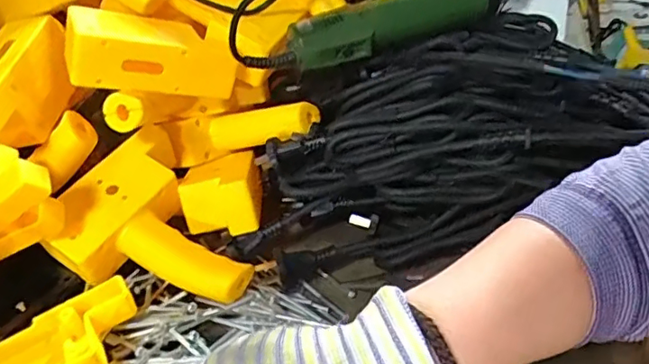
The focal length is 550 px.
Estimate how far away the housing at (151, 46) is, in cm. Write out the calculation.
Edges: (65, 45), (238, 65)
True size ≈ 13.8 cm
Size in pixels = √((238 - 65)² + (65 - 45)²) = 174 px
Distance from the camera = focal length · true size / size in pixels = 550 · 13.8 / 174 = 43.6 cm
